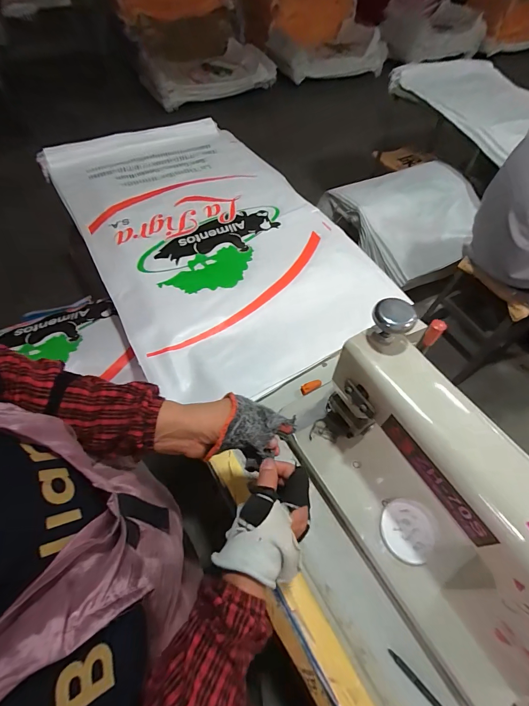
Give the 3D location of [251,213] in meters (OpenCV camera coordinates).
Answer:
(-0.038, -0.424, 1.025)

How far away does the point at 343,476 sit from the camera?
59.1cm

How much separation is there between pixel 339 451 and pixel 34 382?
1.577 feet

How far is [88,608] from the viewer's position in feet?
0.74

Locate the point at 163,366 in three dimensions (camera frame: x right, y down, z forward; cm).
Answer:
(-22.0, 2.9, 73.9)

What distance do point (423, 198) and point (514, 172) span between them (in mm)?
408

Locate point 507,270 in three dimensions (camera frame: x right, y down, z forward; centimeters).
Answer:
(83.4, -28.2, 116.0)

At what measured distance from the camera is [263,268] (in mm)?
877

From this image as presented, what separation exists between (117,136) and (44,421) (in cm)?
124.9

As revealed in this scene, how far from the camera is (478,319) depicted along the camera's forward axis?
162.2 cm

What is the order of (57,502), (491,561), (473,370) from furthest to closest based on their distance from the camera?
(473,370) → (491,561) → (57,502)

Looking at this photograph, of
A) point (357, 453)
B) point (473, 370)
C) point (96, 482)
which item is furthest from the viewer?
point (473, 370)

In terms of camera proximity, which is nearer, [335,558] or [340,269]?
[335,558]

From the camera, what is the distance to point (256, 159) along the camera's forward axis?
1.23 m

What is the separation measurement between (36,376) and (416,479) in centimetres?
58.2

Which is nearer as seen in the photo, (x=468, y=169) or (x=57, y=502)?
(x=57, y=502)

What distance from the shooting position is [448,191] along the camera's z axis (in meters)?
1.46

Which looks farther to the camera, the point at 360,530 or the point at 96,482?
the point at 360,530

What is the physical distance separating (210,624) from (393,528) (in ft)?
1.14

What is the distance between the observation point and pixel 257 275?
86.4 cm

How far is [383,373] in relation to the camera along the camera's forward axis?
434 mm

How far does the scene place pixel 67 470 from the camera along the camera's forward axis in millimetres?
276

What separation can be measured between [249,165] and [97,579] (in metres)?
1.26
